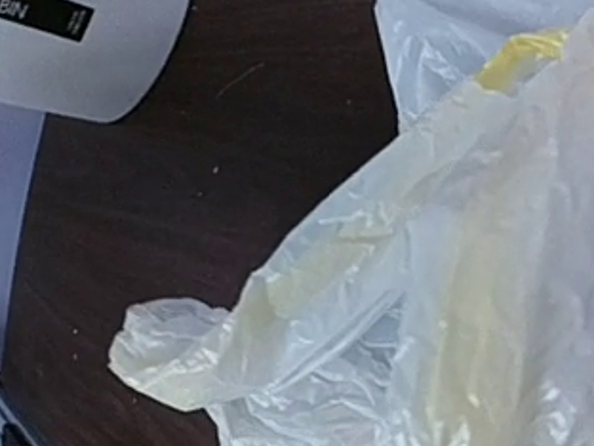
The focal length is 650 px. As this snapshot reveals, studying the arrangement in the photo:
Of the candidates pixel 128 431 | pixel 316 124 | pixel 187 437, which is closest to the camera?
pixel 316 124

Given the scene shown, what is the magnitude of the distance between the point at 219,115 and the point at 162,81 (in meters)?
0.098

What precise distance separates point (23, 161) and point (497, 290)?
2.506ft

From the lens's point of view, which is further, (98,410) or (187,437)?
(98,410)

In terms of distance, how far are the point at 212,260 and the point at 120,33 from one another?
19.1 cm

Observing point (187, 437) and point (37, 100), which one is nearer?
point (187, 437)

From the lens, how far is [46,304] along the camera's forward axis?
0.621 metres

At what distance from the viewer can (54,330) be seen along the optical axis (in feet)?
1.972

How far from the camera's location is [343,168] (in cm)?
34.9

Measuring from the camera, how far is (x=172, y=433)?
0.433 meters

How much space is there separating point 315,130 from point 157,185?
0.168m

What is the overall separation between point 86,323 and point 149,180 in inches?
5.78

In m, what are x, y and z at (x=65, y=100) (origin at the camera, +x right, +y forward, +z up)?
(-0.193, 0.506, 0.099)

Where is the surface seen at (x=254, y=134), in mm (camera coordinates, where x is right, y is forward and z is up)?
(-28, 412, 56)

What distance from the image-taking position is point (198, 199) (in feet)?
1.458

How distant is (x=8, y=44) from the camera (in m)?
0.428

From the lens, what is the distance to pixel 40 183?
0.680 meters

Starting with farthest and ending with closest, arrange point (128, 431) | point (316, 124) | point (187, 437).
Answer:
point (128, 431) → point (187, 437) → point (316, 124)

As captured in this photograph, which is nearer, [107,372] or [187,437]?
[187,437]

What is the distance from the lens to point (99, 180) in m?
0.567

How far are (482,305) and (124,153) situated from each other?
1.588ft

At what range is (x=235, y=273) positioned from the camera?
15.91 inches

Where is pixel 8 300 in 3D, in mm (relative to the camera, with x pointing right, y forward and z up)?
(-374, 774, -95)
